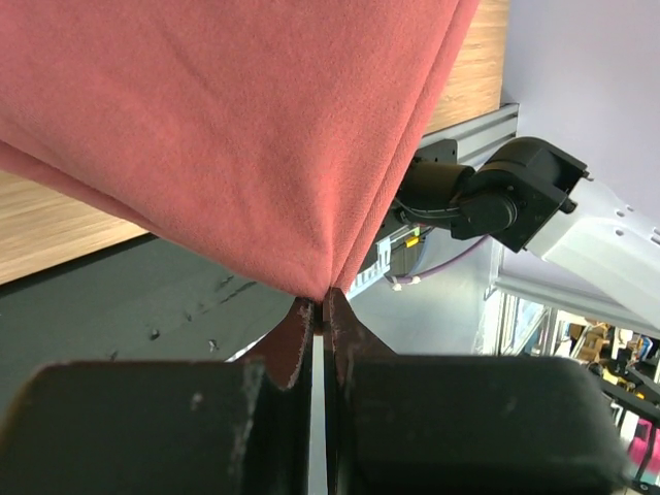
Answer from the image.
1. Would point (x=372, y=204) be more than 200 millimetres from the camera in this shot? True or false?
False
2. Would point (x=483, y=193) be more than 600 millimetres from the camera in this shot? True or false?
False
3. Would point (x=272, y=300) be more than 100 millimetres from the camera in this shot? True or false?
True
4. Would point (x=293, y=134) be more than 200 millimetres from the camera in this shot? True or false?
False
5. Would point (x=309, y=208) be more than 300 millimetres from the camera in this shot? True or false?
False
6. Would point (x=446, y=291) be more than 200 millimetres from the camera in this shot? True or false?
True
